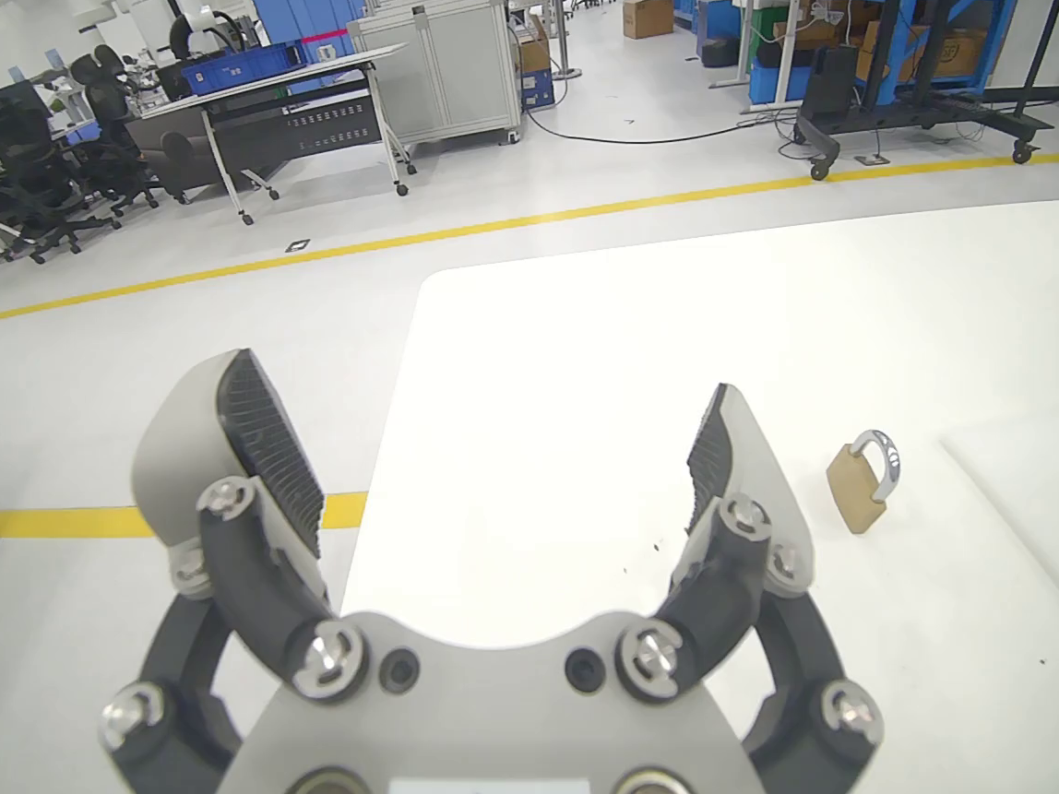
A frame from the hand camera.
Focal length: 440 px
The real-world width of the padlock at (862, 482) is close to 1.5 inches.
The camera depth at the table at (576, 339) is 16.5 inches.
